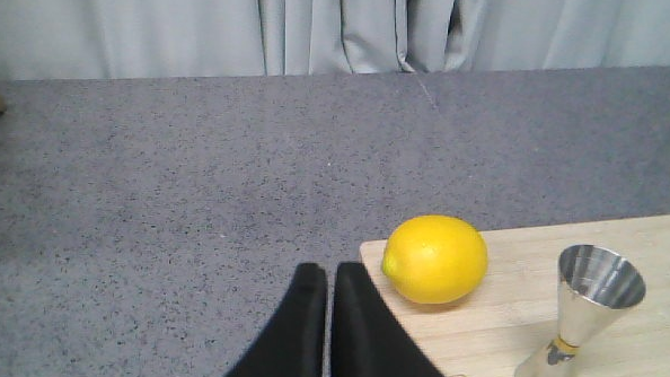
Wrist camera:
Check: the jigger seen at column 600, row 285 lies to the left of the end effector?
No.

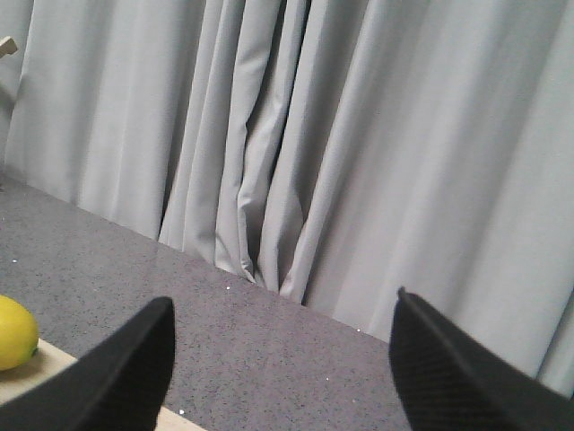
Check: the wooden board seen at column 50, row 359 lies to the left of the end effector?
Yes.

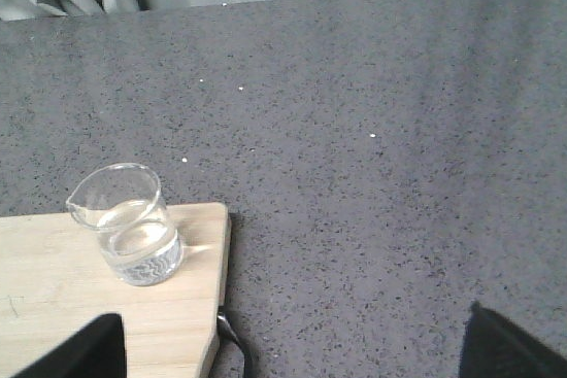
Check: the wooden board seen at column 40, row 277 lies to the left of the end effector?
Yes.

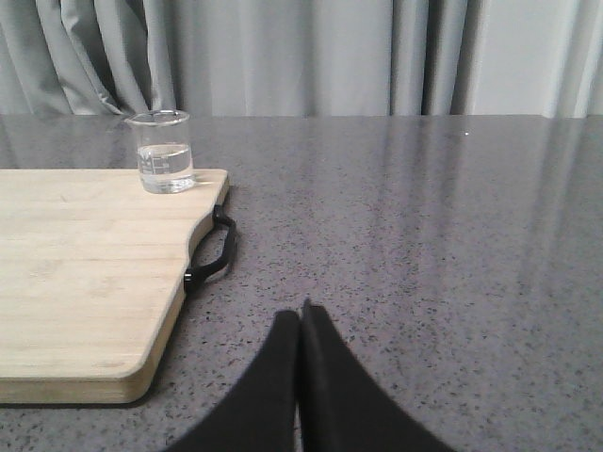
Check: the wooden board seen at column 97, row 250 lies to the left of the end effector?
Yes.

